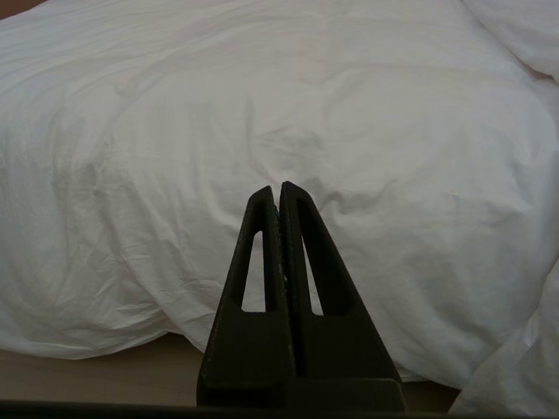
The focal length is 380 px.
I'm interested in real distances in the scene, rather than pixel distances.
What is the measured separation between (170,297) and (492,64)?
63.1 cm

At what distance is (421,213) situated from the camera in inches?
18.76

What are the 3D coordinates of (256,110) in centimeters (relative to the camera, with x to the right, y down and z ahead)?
(-3.2, -13.5, 52.2)

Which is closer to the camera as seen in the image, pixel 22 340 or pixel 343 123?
pixel 343 123

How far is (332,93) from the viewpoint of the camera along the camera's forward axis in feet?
1.808

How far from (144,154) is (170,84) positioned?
122 millimetres

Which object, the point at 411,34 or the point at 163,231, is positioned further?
the point at 411,34

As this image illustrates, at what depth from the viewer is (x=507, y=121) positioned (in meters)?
0.508

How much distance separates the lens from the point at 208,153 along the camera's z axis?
49.9cm

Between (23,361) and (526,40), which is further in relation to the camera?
(23,361)

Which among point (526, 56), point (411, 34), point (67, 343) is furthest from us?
point (411, 34)

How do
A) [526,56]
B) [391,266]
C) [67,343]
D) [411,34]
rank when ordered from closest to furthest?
[391,266] < [67,343] < [526,56] < [411,34]

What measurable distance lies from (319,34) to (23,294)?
0.698 m

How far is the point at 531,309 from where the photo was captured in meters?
0.491

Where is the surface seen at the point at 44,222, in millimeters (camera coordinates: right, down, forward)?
(-342, 19, 525)

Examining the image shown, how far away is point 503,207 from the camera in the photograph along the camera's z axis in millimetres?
471

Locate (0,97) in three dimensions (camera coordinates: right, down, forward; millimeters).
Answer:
(-421, -170, 539)

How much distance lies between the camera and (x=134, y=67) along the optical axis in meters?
0.606

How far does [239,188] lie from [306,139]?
0.352ft

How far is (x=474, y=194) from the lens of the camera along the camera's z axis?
1.560 feet

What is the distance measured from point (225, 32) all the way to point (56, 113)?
36.5 cm

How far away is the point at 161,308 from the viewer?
0.530 meters

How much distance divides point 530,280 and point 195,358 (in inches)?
25.73
